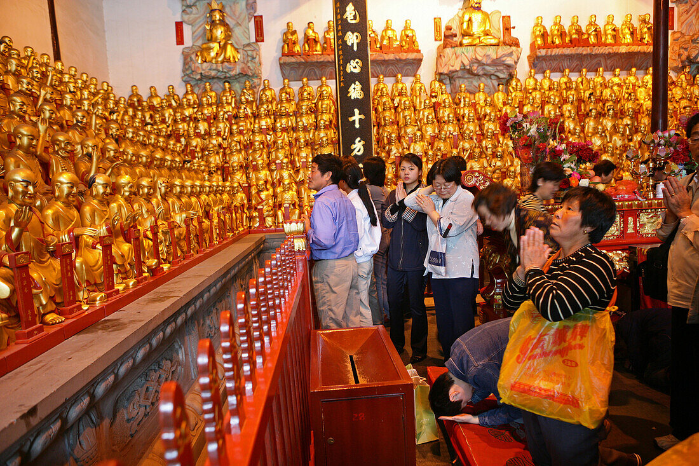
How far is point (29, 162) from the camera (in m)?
1.91
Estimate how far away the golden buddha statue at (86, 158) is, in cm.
272.7
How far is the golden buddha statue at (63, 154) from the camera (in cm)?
244.7
